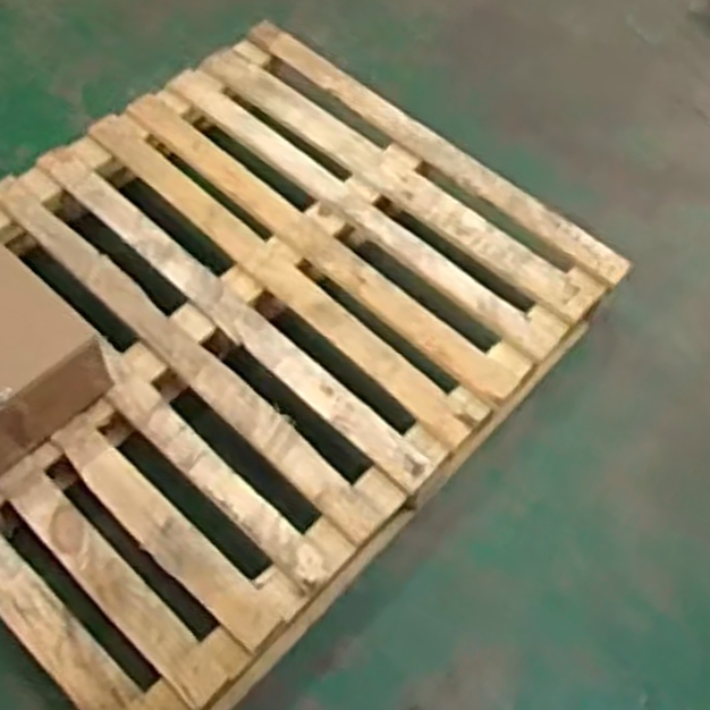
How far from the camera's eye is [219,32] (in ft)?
6.70

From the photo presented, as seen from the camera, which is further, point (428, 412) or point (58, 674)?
point (428, 412)

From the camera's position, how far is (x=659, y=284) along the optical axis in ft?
5.74

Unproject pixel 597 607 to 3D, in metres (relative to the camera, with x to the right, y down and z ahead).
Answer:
(0.390, 0.405, 1.448)

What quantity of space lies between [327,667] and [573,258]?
834mm

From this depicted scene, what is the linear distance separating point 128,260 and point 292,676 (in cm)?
77.5

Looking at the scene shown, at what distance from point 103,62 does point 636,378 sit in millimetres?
1364

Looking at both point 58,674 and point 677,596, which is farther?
point 677,596

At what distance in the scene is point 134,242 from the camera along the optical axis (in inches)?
64.52

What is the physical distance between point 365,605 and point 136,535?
38.1cm

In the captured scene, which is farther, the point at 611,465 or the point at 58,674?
the point at 611,465

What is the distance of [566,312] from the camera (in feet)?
5.15

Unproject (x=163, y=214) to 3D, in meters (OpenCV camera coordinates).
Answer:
(-0.363, -0.266, 1.684)

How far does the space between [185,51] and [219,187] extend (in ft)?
1.71

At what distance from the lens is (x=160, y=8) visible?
2054 millimetres

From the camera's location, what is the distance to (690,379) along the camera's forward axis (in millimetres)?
1644

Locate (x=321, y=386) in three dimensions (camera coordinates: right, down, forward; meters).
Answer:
(-0.056, 0.052, 1.507)

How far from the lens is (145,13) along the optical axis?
6.705ft

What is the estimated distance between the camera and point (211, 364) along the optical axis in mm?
1514

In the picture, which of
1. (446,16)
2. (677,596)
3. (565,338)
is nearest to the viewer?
(677,596)

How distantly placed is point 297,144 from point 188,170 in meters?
0.22

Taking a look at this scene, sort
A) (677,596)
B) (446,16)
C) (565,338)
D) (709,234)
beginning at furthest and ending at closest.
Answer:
(446,16) → (709,234) → (565,338) → (677,596)

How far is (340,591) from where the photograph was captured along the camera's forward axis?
144.3 centimetres
